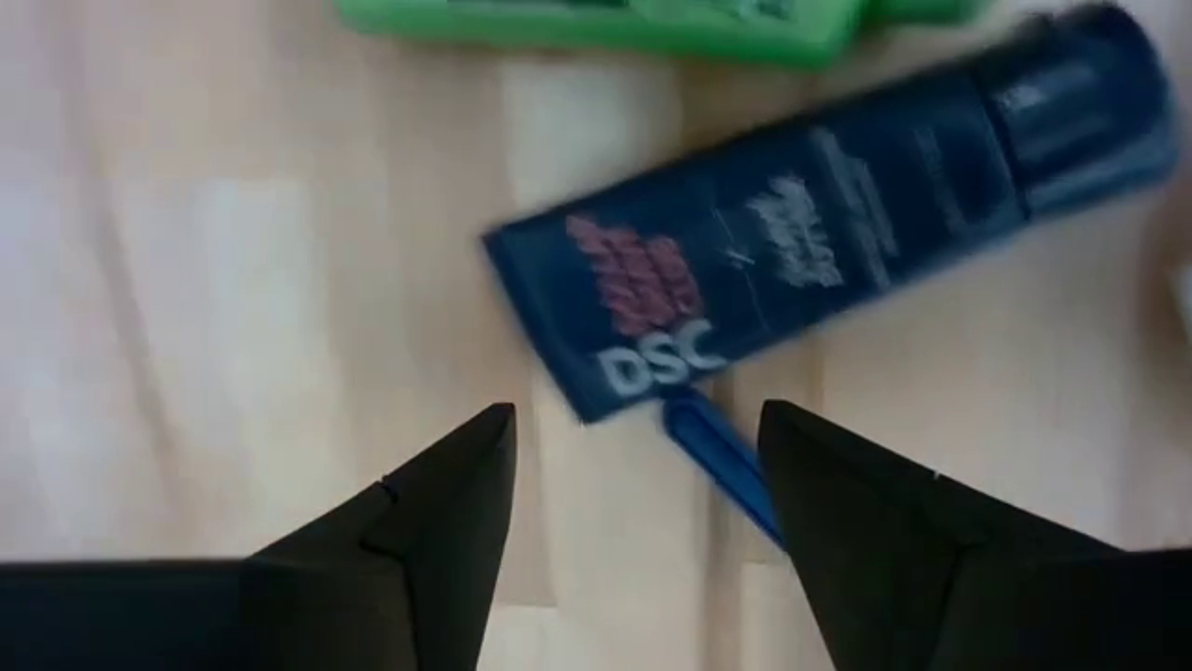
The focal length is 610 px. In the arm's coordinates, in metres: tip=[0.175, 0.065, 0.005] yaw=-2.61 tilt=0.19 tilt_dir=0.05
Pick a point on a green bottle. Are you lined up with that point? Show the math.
Green bottle: pixel (758, 30)
Going straight down, the gripper lands at: (655, 410)
Error right in the image: about 0.013 m
Error up in the image: about 0.065 m
Image right, in the arm's axes = (cos(yaw), sin(yaw)) = (cos(-2.61), sin(-2.61)) = (-0.862, -0.507)
Image up, in the arm's axes = (-sin(yaw), cos(yaw)) = (0.507, -0.862)
Move = error right * image right + error up * image up = 0.013 * (-0.862, -0.507) + 0.065 * (0.507, -0.862) = (0.022, -0.063) m
New position = tip + move = (0.175, 0.065) + (0.022, -0.063) = (0.197, 0.002) m
Length of the move = sqrt(0.022^2 + (-0.063)^2) = 0.067 m
Lined up (within 0.02 m)? 0.067 >= 0.02, so no
